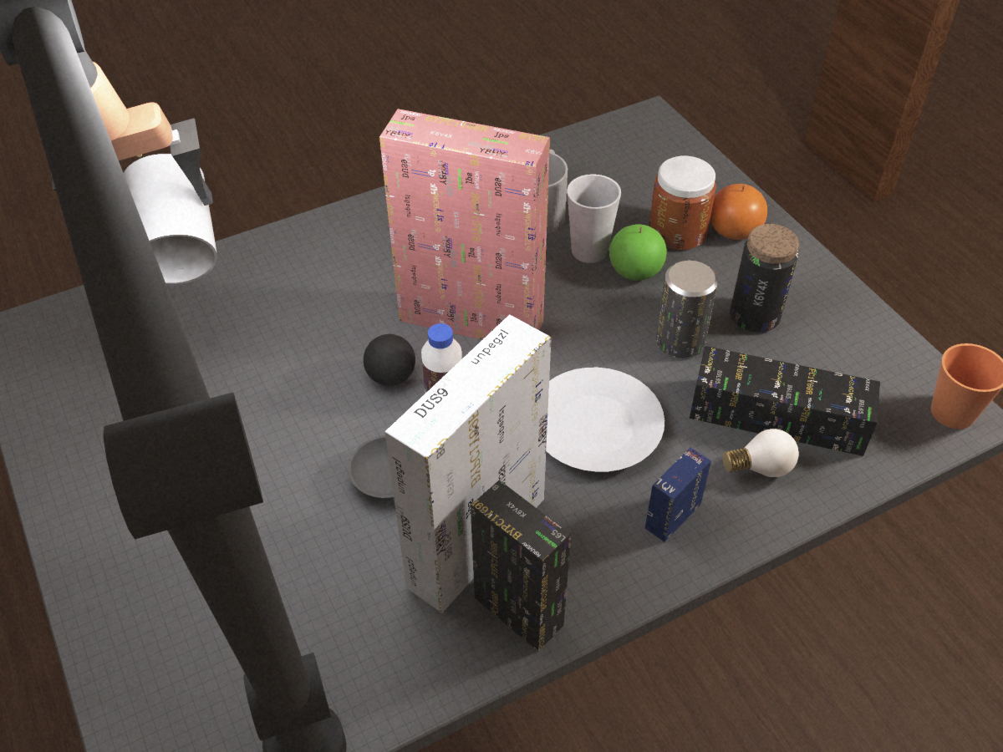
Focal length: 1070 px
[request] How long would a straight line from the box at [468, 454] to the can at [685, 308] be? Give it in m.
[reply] 0.44 meters.
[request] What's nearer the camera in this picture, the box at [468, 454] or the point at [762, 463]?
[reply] The box at [468, 454].
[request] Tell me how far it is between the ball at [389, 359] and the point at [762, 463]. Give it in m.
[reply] 0.47 meters.
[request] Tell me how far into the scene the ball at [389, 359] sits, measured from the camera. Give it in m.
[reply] 1.34 meters.
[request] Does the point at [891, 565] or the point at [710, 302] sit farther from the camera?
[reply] The point at [891, 565].
